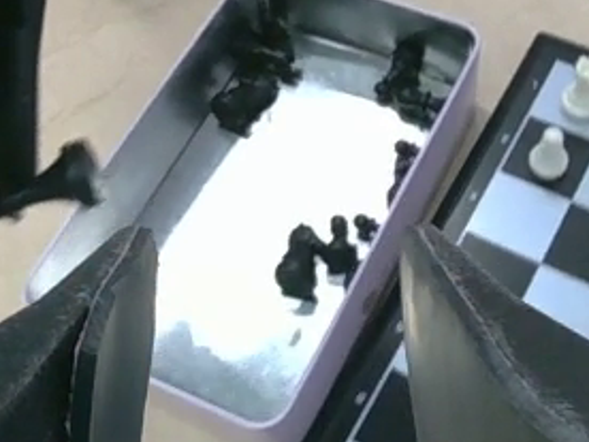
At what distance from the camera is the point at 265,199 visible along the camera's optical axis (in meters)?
0.411

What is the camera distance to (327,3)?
1.369 ft

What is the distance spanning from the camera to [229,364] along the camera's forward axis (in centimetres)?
37.7

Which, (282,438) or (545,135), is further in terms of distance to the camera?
(545,135)

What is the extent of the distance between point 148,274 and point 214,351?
24.9cm

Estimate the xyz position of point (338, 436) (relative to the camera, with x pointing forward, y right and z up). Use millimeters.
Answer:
(344, 16, -78)

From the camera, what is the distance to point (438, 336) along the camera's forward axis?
11.3 cm

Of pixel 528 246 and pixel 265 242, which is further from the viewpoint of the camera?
pixel 265 242

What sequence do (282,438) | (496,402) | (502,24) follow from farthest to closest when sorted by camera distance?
(502,24) > (282,438) > (496,402)

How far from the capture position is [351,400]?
0.350 metres

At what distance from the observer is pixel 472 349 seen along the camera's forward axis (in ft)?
0.310

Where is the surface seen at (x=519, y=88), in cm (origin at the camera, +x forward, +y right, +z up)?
(40.7, 9.9, 5.9)

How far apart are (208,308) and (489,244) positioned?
0.118 meters

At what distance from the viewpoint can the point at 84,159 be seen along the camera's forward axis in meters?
0.242

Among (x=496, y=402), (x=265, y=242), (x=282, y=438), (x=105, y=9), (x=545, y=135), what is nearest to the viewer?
(x=496, y=402)

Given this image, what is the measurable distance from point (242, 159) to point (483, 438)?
339 mm

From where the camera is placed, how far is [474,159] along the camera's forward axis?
39.3 centimetres

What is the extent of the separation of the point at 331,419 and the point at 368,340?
1.30 inches

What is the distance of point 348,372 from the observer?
13.98 inches

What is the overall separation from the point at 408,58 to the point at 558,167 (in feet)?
0.281

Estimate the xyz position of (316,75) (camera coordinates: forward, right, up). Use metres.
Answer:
(0.439, 0.011, 0.069)

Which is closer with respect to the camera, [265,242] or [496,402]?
[496,402]

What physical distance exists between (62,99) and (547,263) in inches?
9.59
